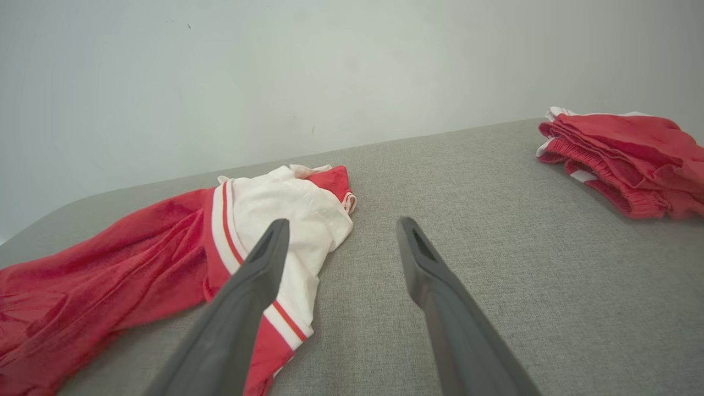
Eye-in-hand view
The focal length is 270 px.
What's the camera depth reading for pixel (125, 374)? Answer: 18.7 cm.
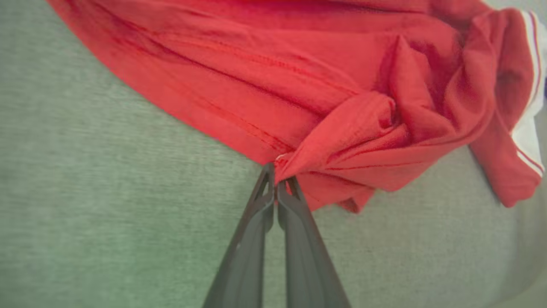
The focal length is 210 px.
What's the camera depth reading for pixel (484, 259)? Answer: 17.5 cm.
